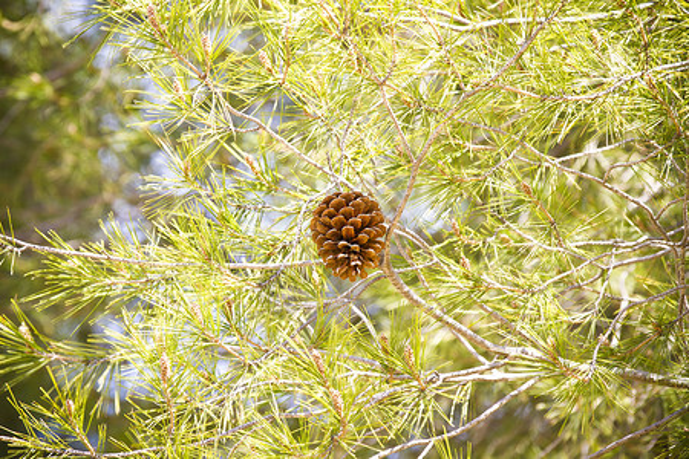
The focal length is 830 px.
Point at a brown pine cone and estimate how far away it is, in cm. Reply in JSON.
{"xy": [348, 233], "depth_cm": 69.0}
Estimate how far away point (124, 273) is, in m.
0.783
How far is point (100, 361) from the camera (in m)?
0.796
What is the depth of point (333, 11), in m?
0.690
